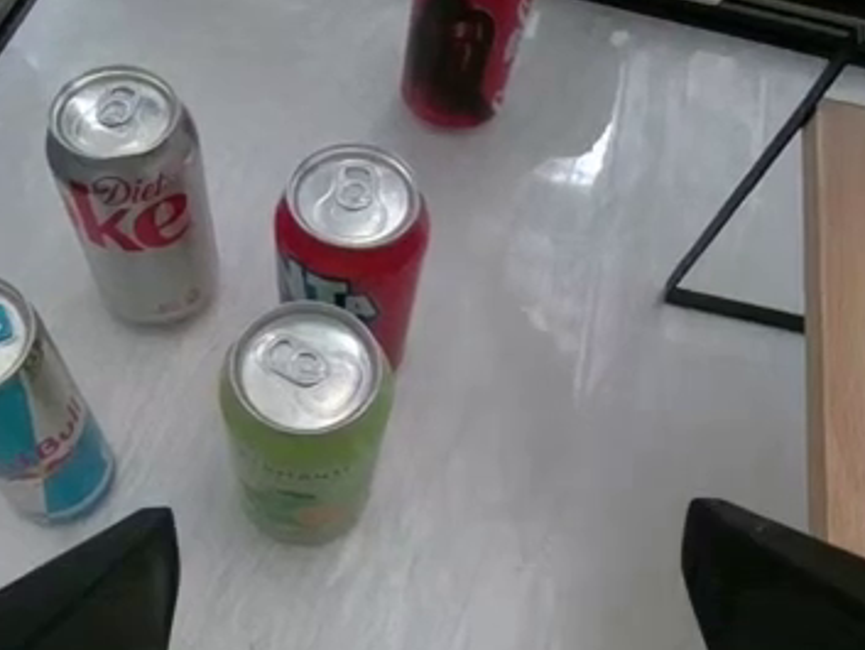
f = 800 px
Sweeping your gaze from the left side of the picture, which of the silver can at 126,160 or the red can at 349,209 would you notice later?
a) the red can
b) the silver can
a) the red can
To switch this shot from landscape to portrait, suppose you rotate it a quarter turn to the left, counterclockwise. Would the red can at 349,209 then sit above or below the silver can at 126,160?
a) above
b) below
a) above
